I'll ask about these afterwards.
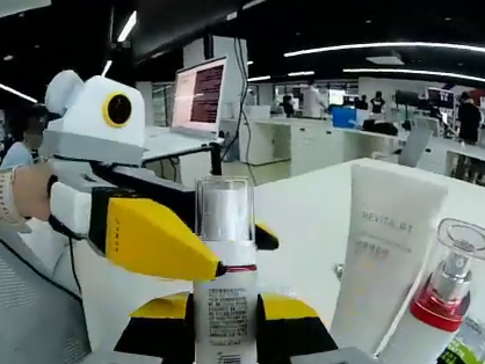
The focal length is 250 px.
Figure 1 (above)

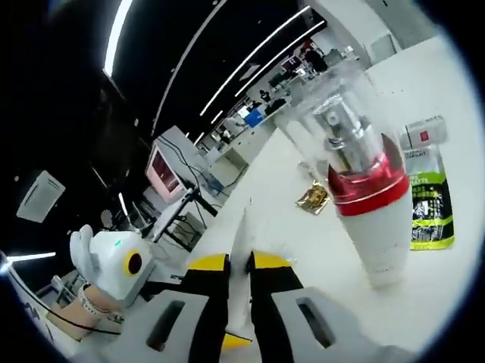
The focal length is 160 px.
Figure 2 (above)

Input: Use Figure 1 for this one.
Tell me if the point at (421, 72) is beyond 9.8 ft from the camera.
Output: yes
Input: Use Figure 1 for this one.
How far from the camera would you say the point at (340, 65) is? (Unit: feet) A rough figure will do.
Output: around 16 ft
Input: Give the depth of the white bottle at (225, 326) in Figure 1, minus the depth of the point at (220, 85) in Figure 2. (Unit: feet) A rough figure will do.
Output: -14 ft
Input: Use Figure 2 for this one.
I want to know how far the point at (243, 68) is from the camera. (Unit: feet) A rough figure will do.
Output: around 14 ft
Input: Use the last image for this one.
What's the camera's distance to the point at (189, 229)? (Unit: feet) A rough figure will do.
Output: around 6 ft
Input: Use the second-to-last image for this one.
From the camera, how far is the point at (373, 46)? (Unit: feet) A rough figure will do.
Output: around 12 ft
